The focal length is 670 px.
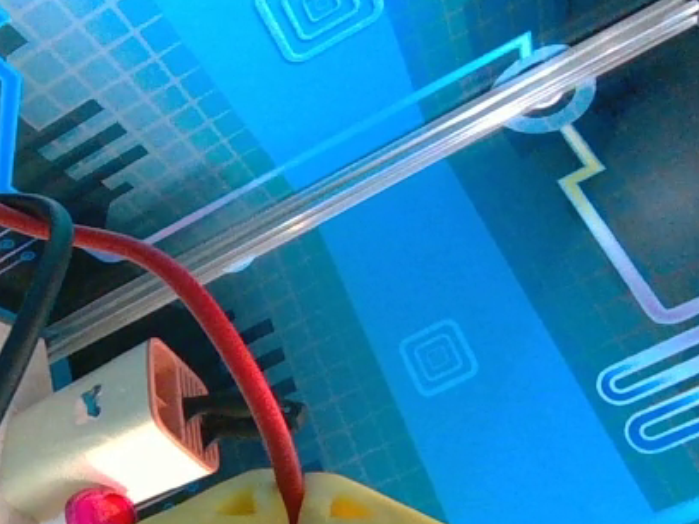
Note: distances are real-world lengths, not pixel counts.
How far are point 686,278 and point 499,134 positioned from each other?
0.28 metres

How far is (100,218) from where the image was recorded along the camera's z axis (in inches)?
30.74

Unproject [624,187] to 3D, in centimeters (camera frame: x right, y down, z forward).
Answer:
(31.5, -8.6, 80.1)

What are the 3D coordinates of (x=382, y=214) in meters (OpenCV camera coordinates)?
(0.042, -0.061, 0.880)

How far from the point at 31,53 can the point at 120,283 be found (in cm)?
40.7

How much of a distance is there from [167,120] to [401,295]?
0.35 m

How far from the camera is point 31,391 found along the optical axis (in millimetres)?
806

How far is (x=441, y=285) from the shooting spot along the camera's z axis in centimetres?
82.4

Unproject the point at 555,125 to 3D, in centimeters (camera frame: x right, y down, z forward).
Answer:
(25.4, -16.9, 85.5)

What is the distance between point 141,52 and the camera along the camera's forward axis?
61.3cm

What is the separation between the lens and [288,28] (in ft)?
2.17

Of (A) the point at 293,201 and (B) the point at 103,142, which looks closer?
(B) the point at 103,142

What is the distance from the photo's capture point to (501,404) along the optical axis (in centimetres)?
75.5

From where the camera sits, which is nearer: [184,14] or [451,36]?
[184,14]

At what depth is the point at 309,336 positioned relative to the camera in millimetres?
850

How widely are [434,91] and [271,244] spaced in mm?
287

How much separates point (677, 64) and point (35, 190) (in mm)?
764

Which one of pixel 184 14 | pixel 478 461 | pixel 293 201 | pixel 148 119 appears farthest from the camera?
pixel 293 201

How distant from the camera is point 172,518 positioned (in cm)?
7.5

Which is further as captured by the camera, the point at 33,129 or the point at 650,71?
the point at 650,71

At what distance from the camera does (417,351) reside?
0.80 m

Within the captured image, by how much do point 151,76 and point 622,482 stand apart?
62.1cm

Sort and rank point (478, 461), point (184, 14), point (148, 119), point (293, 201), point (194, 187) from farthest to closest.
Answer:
1. point (293, 201)
2. point (194, 187)
3. point (478, 461)
4. point (148, 119)
5. point (184, 14)
